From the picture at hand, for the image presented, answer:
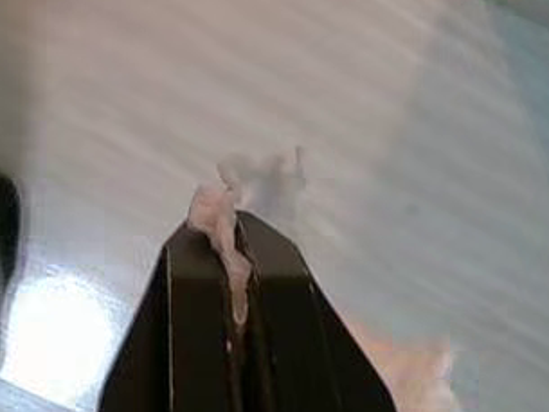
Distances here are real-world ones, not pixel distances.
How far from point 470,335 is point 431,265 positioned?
8.0cm

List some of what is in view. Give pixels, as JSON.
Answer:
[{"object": "tissue scrap", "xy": [236, 195]}]

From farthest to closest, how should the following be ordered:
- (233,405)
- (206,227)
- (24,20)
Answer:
(24,20)
(206,227)
(233,405)

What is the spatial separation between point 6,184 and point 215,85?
0.643 feet

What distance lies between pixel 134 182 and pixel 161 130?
5.0 cm

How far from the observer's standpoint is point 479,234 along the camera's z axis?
707 millimetres

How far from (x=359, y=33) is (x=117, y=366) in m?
0.604

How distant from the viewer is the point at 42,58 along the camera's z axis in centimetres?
57.7

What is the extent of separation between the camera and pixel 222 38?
2.008 ft

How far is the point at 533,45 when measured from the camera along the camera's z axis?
2.280 ft

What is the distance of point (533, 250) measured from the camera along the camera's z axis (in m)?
0.729

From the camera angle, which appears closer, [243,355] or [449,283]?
[243,355]

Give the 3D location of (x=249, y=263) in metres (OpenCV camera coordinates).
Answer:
(-0.003, 0.007, 0.089)

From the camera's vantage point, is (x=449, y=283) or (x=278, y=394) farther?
(x=449, y=283)

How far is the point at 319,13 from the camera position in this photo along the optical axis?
0.634 metres

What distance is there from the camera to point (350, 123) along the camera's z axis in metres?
0.654

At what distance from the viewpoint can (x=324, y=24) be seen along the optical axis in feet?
2.088

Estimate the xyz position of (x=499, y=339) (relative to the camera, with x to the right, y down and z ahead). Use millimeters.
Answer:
(206, 122, 731)
